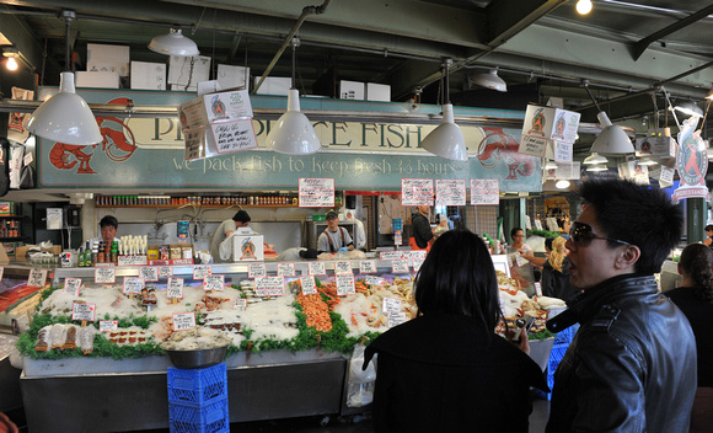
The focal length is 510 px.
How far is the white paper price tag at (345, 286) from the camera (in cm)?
496.9
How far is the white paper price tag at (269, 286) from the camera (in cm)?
479.3
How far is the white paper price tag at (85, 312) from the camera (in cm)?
417.2
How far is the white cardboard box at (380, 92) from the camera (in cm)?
679.7
